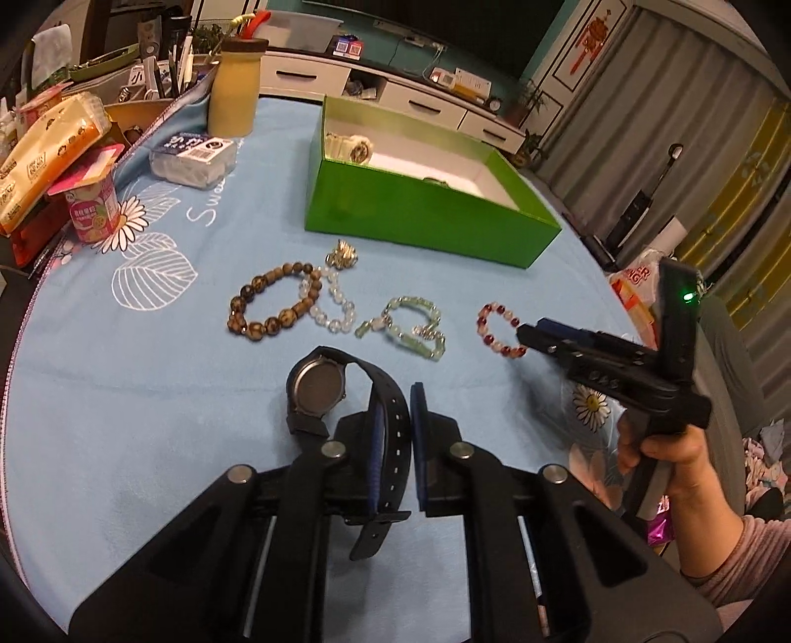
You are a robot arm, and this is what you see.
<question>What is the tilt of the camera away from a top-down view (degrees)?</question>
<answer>41</answer>
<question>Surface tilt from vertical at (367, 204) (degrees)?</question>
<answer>1</answer>
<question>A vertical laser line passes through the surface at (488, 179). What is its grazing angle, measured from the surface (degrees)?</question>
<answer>0</answer>
